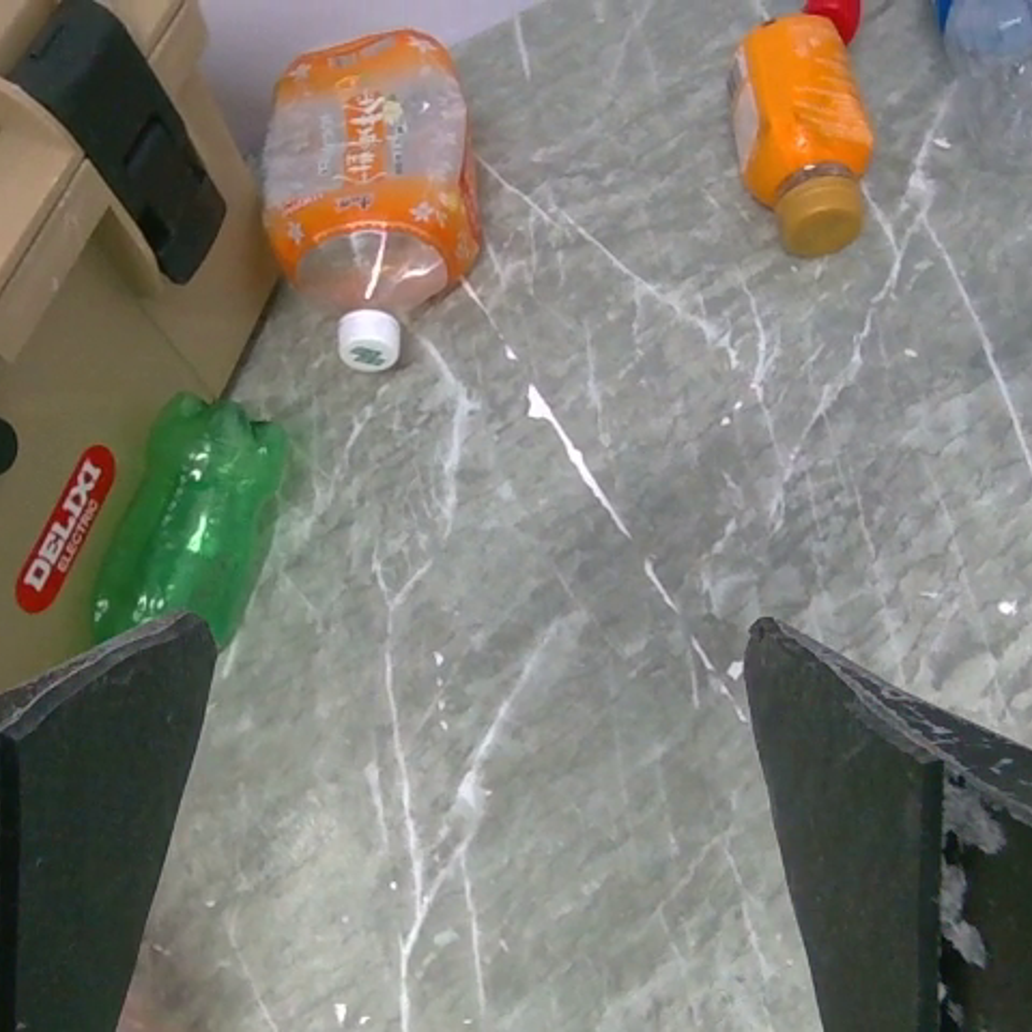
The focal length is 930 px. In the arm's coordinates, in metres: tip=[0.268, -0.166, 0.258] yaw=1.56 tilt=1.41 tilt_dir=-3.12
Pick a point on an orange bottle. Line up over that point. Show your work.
Orange bottle: pixel (798, 108)
Going straight down, the gripper lands at: (602, 875)
Offset right in the picture ≈ 0.114 m
Offset up in the picture ≈ 0.342 m
Picture right, in the arm's axes = (cos(yaw), sin(yaw)) = (cos(1.56), sin(1.56)) = (0.011, 1.000)
Picture up, in the arm's axes = (-sin(yaw), cos(yaw)) = (-1.000, 0.011)
Move = offset right * picture right + offset up * picture up = 0.114 * (0.011, 1.000) + 0.342 * (-1.000, 0.011) = (-0.341, 0.118) m
New position = tip + move = (0.268, -0.166) + (-0.341, 0.118) = (-0.073, -0.048) m
Length of the move = sqrt((-0.341)^2 + 0.118^2) = 0.361 m
Lined up before the move (within 0.02 m)? 0.361 >= 0.02, so no
